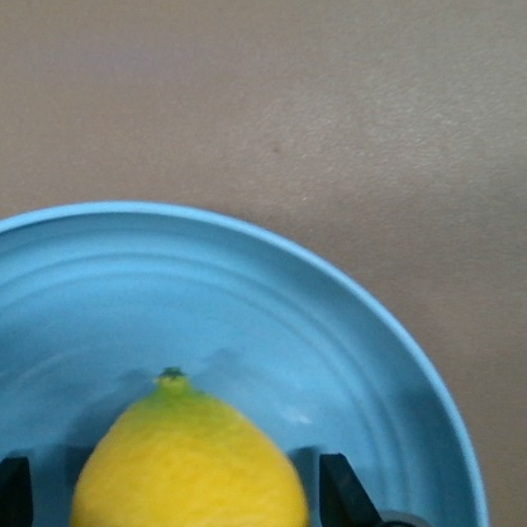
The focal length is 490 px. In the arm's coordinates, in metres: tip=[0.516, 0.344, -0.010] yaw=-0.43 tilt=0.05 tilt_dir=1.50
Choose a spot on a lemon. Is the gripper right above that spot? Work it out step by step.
Lemon: pixel (191, 494)
Going straight down, the gripper lands at: (177, 461)
Gap right in the image ≈ 0.008 m
Gap up in the image ≈ 0.019 m (measured parallel to the ground, though from here the point appears below the landing spot)
Image right, in the arm's axes = (cos(yaw), sin(yaw)) = (cos(-0.43), sin(-0.43)) = (0.909, -0.417)
Image up, in the arm's axes = (-sin(yaw), cos(yaw)) = (0.417, 0.909)
Move = gap right · image right + gap up · image up = 0.008 · (0.909, -0.417) + 0.019 · (0.417, 0.909) = (0.015, 0.014) m
New position = tip + move = (0.516, 0.344) + (0.015, 0.014) = (0.531, 0.358) m
Length of the move = √(0.015² + 0.014²) = 0.021 m
Lined up (within 0.02 m)? 0.021 ≥ 0.02, so no
